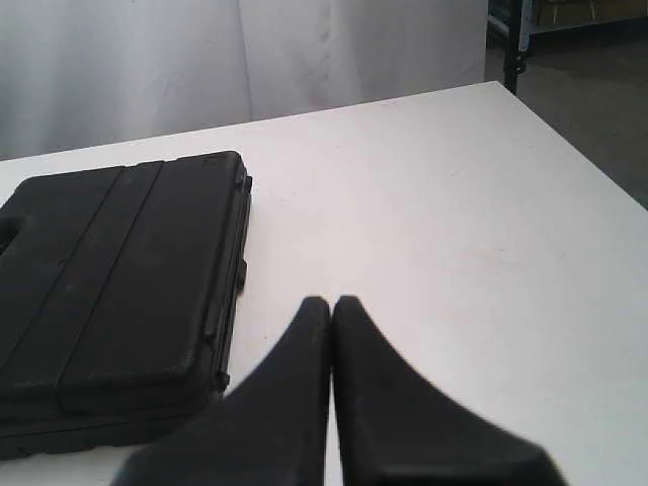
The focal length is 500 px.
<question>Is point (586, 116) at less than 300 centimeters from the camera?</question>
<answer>yes</answer>
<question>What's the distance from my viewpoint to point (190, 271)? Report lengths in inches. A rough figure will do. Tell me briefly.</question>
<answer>From where the picture was taken, point (190, 271) is about 13 inches away.</answer>
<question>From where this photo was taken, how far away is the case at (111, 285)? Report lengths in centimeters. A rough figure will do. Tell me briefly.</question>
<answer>The case at (111, 285) lies at roughly 33 centimeters from the camera.</answer>
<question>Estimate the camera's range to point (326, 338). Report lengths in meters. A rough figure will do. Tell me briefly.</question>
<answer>Measured from the camera, point (326, 338) is 0.10 meters away.</answer>
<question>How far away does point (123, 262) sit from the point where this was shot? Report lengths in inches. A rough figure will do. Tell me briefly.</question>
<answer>The camera is separated from point (123, 262) by 14 inches.</answer>
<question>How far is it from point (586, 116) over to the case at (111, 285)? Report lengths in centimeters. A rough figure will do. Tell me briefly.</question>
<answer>The segment joining point (586, 116) and the case at (111, 285) has a length of 224 centimeters.</answer>
